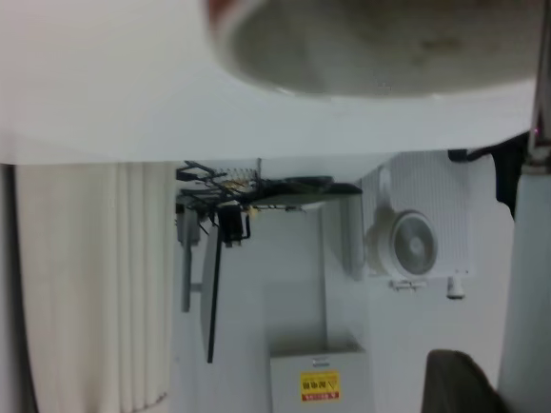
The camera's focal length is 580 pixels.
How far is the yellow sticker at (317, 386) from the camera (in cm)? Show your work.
Actual span: about 15.8 cm
Edges: (300, 387), (338, 385)
Span in the image = sqrt((338 - 300)^2 + (387 - 385)^2) = 38 px
Depth = focal length * actual span / span in the image = 580 * 15.8 / 38 = 241.2 cm
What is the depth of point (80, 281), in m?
0.69
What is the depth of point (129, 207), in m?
0.73
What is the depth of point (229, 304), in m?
2.31
